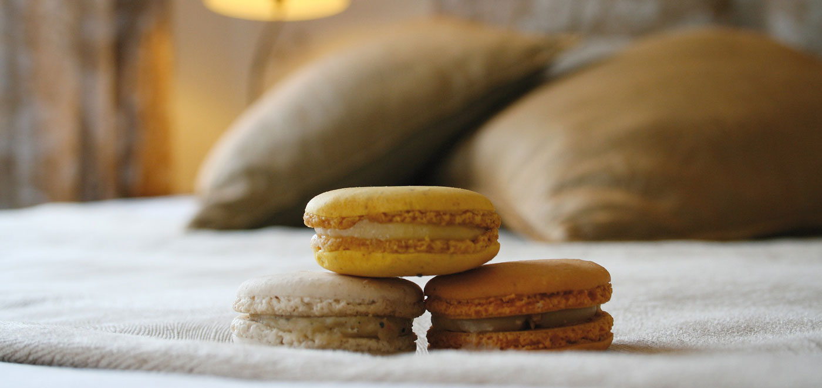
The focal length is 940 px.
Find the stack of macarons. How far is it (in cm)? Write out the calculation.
Location: (423, 248)
Opposite edges: (245, 281), (610, 291)
Size in the image = √((610 - 245)² + (291 - 281)²) = 365 px
True size ≈ 8.8 cm
Distance from the camera = focal length × true size / size in the image = 940 × 8.8 / 365 = 22.7 cm
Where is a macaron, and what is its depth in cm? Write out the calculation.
Location: (402, 231)
Opposite edges: (305, 223), (497, 231)
Size in the image = √((497 - 305)² + (231 - 223)²) = 192 px
True size ≈ 4.6 cm
Distance from the camera = focal length × true size / size in the image = 940 × 4.6 / 192 = 22.5 cm
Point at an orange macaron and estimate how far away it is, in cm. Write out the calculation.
Location: (522, 306)
Opposite edges: (428, 310), (609, 298)
Size in the image = √((609 - 428)² + (310 - 298)²) = 181 px
True size ≈ 4.4 cm
Distance from the camera = focal length × true size / size in the image = 940 × 4.4 / 181 = 22.9 cm
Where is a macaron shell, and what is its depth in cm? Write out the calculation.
Location: (519, 278)
Opposite edges: (425, 287), (607, 272)
Size in the image = √((607 - 425)² + (287 - 272)²) = 183 px
True size ≈ 4.4 cm
Distance from the camera = focal length × true size / size in the image = 940 × 4.4 / 183 = 22.6 cm
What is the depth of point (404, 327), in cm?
23.0
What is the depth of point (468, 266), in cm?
22.7
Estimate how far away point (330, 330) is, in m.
0.225
